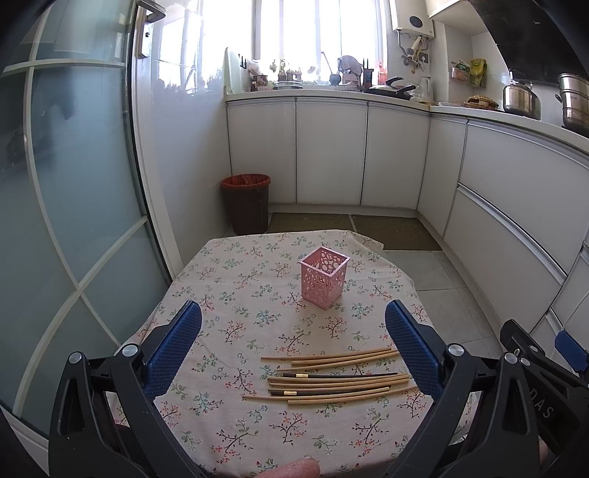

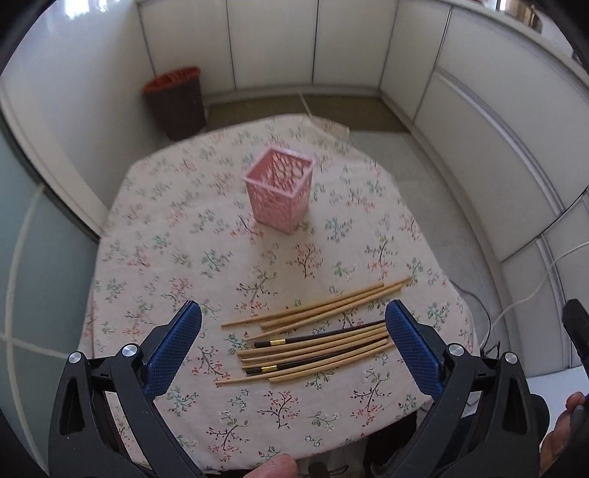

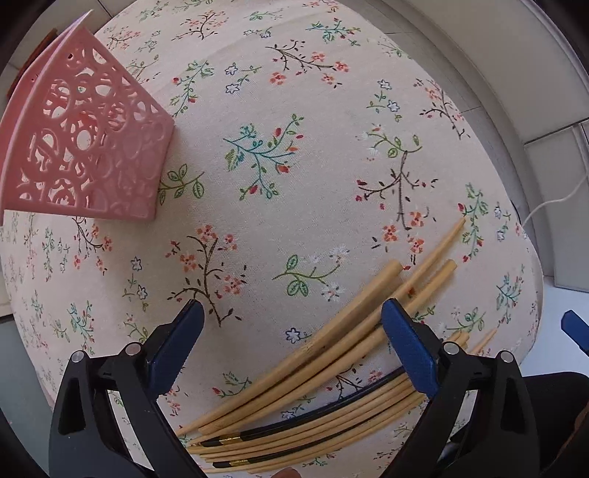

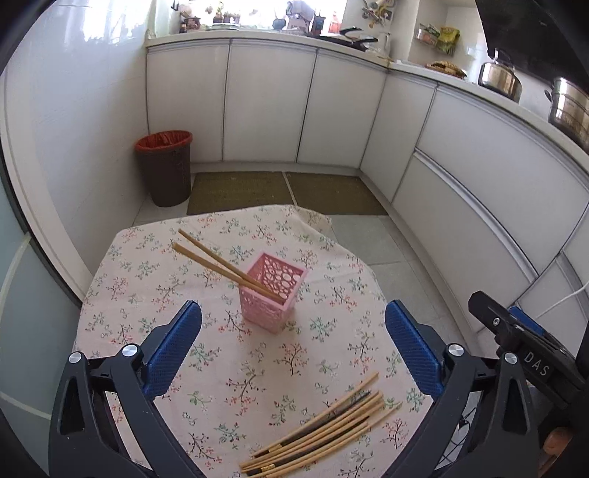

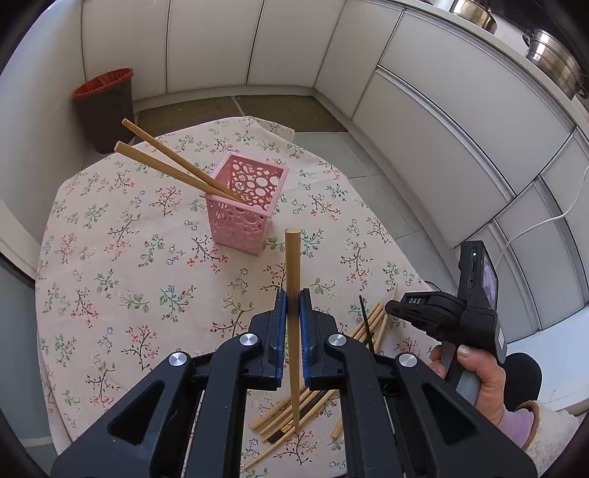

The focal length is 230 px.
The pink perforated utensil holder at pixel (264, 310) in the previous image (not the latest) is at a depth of 30.9 centimeters.
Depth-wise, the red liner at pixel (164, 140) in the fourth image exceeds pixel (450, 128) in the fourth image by 24.2 centimeters.
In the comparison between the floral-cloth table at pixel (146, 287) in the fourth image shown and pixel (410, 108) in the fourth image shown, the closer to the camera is the floral-cloth table at pixel (146, 287) in the fourth image shown.
